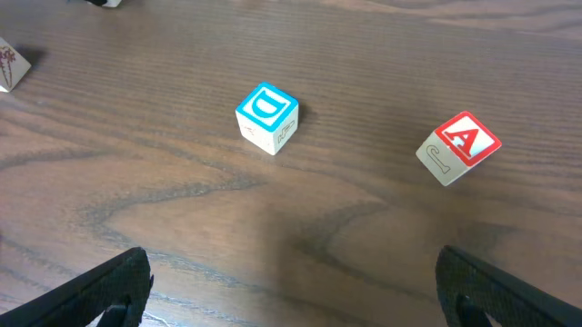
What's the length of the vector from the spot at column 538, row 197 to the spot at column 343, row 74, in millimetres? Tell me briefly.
About 155 millimetres, straight-line.
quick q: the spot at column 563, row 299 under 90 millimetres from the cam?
no
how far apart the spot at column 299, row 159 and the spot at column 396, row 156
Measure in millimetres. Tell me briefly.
66 millimetres or so.
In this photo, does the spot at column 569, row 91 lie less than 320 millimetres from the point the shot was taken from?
yes
